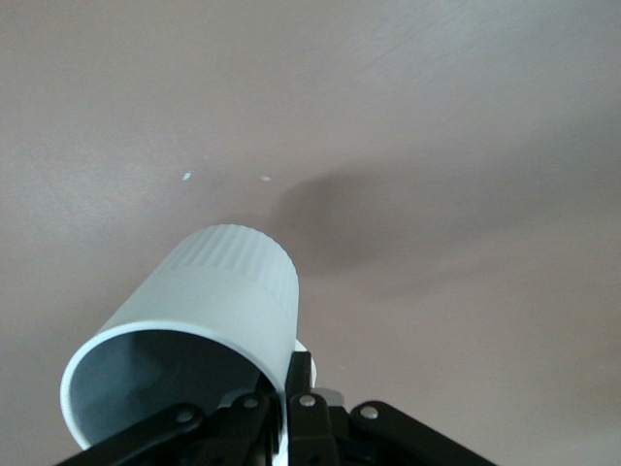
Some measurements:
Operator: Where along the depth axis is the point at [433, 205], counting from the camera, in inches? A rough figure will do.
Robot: Roughly 11 inches
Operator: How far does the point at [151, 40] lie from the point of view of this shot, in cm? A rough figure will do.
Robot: Roughly 25 centimeters
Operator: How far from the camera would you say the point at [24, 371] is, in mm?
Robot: Roughly 346 millimeters
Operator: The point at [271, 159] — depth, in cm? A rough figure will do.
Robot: Roughly 27 centimeters
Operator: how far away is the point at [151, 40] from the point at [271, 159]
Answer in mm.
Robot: Roughly 109 millimeters
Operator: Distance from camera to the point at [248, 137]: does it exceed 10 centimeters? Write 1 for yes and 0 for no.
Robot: 1
